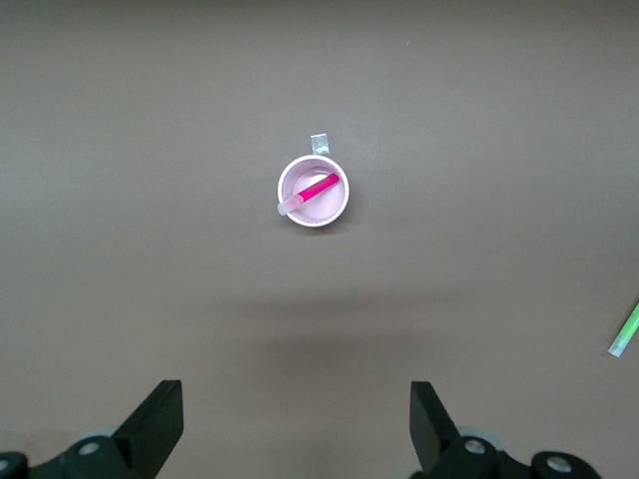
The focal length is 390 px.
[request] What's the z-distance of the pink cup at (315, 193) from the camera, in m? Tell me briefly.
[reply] Roughly 0.522m from the viewpoint.
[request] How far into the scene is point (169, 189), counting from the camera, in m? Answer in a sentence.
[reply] I'd estimate 0.586m.
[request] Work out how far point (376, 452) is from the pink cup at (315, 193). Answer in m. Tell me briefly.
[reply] ~0.432m
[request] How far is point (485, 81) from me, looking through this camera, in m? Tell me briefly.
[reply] Estimated at 0.545m.
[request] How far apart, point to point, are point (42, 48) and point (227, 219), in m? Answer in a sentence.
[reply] I get 0.369m.
